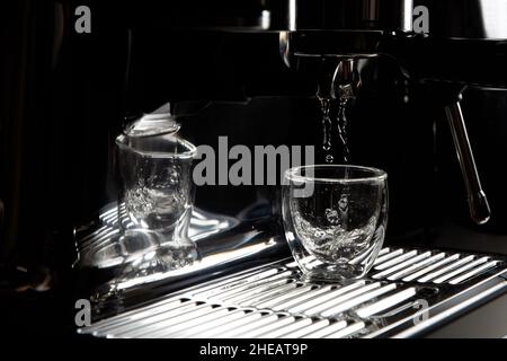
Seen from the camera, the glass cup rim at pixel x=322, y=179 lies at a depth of 0.89 meters.
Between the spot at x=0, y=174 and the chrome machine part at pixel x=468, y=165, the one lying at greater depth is the chrome machine part at pixel x=468, y=165.
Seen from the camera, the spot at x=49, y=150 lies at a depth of 0.77 meters.
